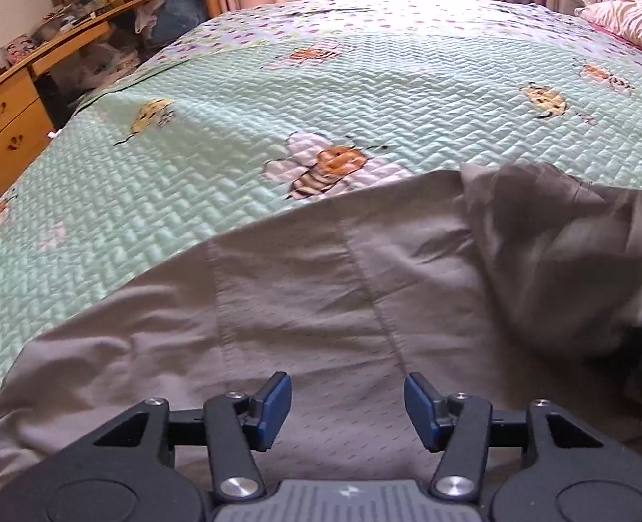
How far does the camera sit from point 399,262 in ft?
0.78

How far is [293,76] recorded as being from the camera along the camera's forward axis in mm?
512

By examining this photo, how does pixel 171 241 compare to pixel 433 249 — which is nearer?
pixel 433 249

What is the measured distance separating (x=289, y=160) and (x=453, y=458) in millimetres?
324

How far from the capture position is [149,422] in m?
0.08

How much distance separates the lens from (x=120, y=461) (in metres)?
0.06

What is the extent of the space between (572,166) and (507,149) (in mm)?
73

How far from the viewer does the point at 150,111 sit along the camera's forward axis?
1.667 feet

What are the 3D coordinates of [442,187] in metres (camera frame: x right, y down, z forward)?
(0.097, -0.060, 0.279)

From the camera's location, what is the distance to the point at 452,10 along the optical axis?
91.8cm

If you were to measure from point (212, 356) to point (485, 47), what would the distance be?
2.379 feet

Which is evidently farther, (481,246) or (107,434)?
(481,246)

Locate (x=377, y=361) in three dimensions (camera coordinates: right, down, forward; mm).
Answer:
(31, 56, 198)

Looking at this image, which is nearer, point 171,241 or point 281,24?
point 171,241

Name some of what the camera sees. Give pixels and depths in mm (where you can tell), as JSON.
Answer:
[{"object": "bed", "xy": [255, 116], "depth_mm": 435}, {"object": "wooden desk", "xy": [5, 116]}, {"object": "grey garment", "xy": [295, 298], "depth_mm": 234}]

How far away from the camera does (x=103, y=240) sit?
0.33 m

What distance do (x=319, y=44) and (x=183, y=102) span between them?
0.33 meters

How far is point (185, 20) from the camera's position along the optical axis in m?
1.71
